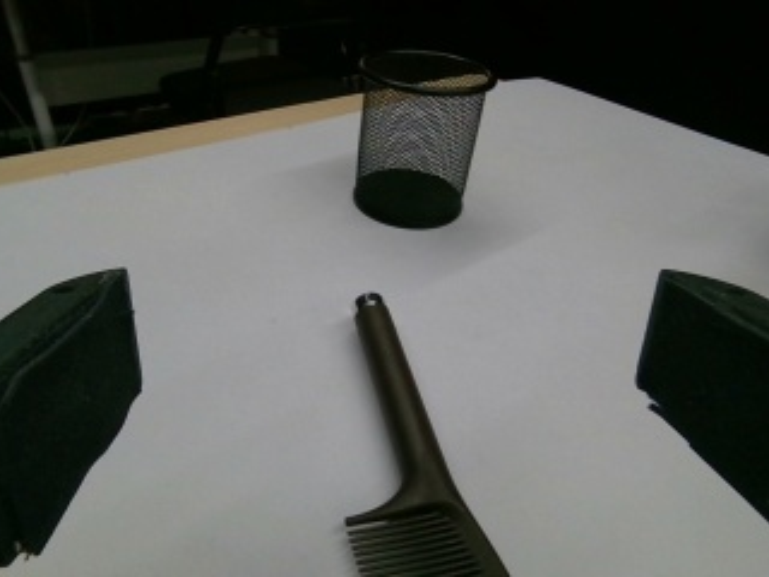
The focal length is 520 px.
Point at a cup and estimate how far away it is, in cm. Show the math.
Position in the image: (428, 167)
Edge pixels: (419, 228), (429, 50)
Apparent size = sqrt((429 - 419)^2 + (228 - 50)^2) = 178 px
Physical size ≈ 12.6 cm
Depth = focal length * physical size / apparent size = 520 * 12.6 / 178 = 36.8 cm
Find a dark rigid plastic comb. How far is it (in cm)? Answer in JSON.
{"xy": [414, 537], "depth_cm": 18.6}
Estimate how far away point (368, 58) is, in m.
0.354
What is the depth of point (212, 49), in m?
1.001
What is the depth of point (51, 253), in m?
0.315
